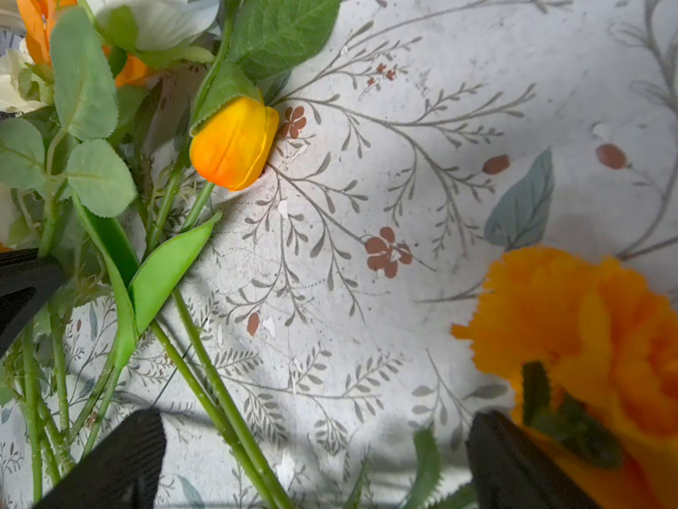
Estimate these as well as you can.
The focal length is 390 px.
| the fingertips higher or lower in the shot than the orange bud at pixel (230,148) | Lower |
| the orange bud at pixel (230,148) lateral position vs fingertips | 4.2 cm to the left |
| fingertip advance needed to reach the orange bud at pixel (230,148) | 10.6 cm |
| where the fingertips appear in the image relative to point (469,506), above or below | Above |
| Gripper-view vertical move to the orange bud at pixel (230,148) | Up |
